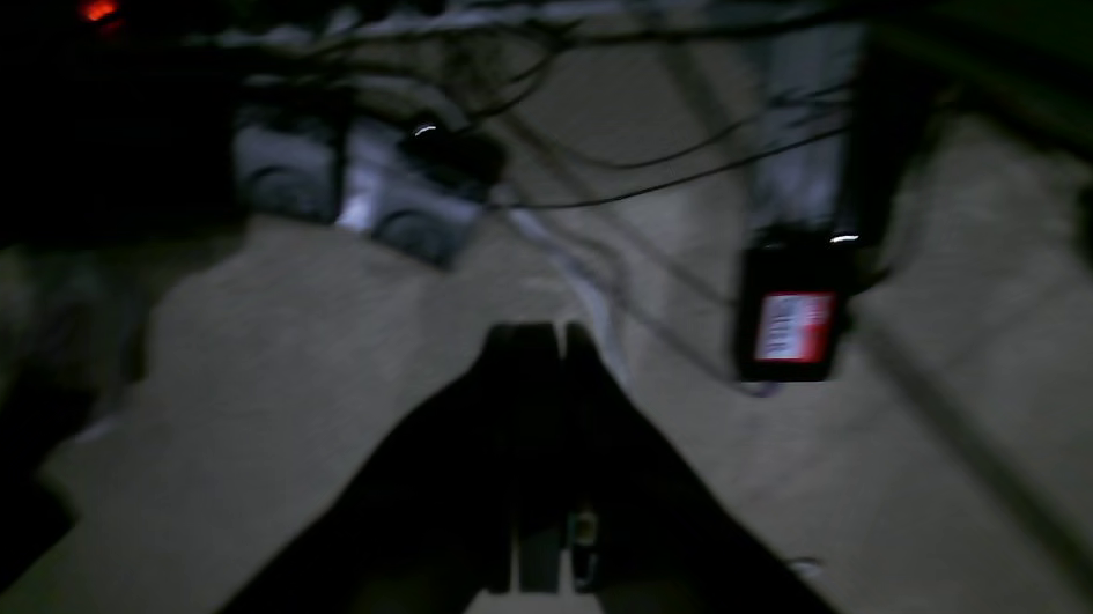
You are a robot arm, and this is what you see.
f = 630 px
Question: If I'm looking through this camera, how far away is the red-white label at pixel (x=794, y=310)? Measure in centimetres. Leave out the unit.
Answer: 57.5

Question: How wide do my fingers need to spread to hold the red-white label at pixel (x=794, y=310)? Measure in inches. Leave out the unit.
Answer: 2.5

